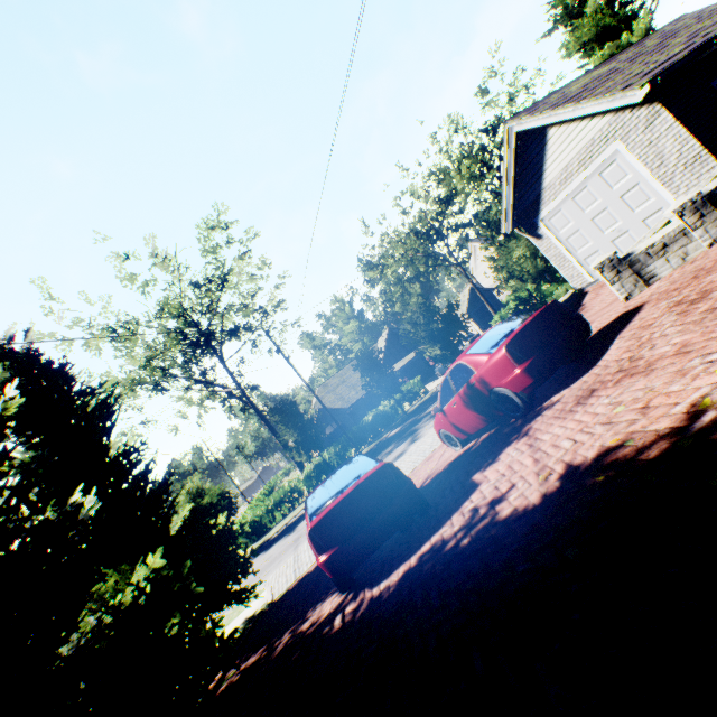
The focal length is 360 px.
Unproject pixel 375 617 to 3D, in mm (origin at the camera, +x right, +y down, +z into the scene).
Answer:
(197, 2947, 4074)

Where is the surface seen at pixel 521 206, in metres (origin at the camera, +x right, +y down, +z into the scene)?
(5.92, -5.51, 13.02)

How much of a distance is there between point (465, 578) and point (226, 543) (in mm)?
10421

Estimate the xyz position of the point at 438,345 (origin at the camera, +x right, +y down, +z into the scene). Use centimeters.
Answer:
(408, -66, 1825)

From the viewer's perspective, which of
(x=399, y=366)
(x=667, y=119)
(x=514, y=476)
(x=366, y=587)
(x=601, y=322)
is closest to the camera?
(x=514, y=476)

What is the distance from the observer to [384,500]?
5.39m

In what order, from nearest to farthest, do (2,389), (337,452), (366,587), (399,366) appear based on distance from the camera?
(366,587) → (2,389) → (337,452) → (399,366)

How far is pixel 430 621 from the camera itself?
125 inches

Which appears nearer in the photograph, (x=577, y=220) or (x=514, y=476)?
(x=514, y=476)

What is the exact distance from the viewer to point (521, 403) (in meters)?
6.09

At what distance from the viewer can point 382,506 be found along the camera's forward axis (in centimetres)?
535

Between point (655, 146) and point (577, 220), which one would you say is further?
point (577, 220)

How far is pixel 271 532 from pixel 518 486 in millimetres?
24118

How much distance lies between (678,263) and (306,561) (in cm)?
1365

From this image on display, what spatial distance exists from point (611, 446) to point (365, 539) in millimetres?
3392

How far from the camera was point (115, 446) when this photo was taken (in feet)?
40.4

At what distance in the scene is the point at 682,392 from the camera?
3.17m

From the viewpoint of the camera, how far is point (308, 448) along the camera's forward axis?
25125 millimetres

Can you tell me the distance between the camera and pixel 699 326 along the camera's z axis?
13.0ft

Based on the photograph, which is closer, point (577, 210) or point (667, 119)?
point (667, 119)

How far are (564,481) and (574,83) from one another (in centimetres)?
1429

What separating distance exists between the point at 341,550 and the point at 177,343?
83.7 feet

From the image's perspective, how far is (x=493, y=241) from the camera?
21.9 metres
